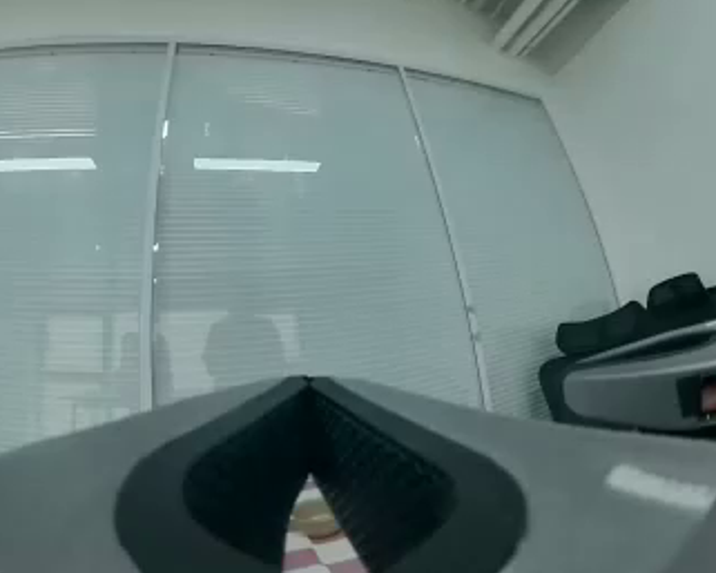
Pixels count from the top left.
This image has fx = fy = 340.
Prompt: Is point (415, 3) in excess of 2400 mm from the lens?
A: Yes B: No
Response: B

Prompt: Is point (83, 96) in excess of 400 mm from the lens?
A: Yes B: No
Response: A

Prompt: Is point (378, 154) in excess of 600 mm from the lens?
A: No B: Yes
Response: B

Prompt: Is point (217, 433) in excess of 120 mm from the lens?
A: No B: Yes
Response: A

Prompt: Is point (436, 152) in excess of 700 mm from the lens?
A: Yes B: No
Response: A

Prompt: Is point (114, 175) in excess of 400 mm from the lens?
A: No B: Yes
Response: B

